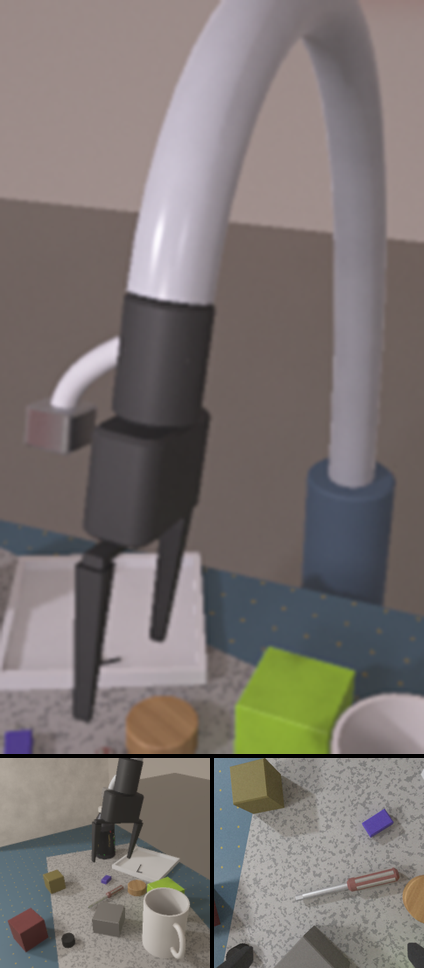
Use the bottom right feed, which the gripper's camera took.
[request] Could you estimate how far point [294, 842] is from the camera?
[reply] 0.276 metres
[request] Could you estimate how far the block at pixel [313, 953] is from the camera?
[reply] 0.220 metres
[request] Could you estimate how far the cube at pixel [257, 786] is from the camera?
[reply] 0.240 metres
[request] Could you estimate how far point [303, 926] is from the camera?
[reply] 0.269 metres
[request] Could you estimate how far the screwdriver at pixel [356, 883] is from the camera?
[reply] 0.238 metres
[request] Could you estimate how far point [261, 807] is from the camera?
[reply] 0.269 metres
